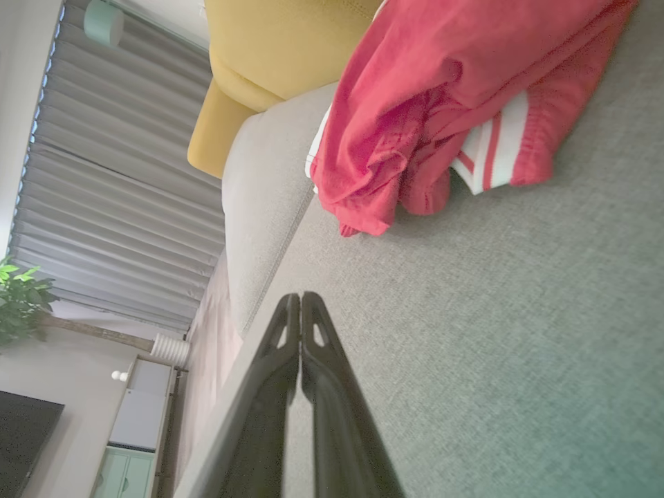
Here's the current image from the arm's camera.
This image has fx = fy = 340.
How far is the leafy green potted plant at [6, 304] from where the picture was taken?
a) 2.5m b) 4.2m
a
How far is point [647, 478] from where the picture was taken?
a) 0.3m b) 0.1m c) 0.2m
b
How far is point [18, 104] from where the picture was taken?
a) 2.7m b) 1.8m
a
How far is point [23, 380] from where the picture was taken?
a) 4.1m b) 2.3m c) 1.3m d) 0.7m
b
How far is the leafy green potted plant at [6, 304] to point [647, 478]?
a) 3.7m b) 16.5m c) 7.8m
a
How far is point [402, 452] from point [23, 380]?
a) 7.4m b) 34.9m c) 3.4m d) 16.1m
c
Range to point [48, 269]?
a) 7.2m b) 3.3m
b
